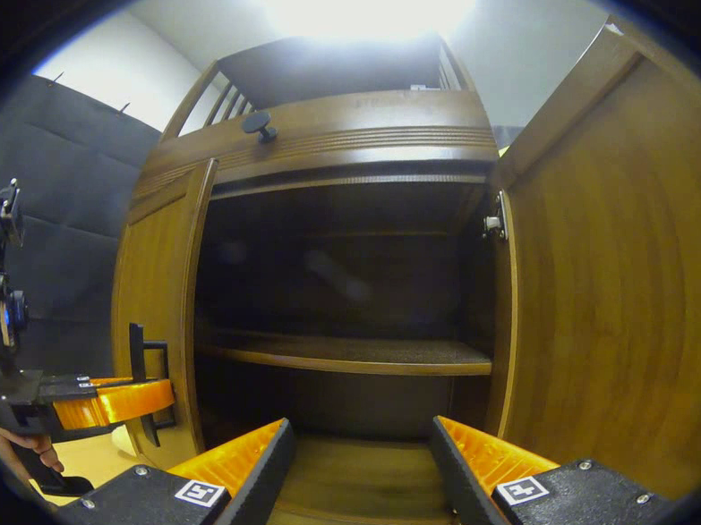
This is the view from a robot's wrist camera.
Locate a handle with one point.
139,362
Where in the image do you see a wooden shoe cabinet, and how far from the camera (in millimeters)?
334,134, 297 millimeters
